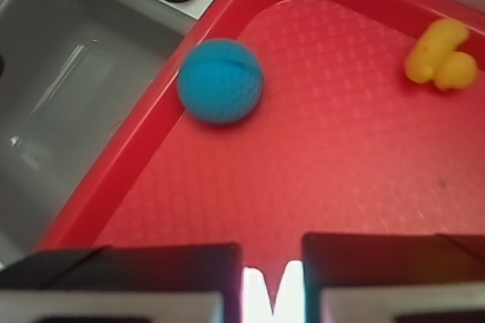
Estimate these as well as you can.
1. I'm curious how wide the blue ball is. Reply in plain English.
roughly 0.04 m
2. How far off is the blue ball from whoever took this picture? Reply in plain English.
Maybe 0.17 m.
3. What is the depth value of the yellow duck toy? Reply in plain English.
About 0.16 m from the camera.
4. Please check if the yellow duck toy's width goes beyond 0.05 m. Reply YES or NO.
NO
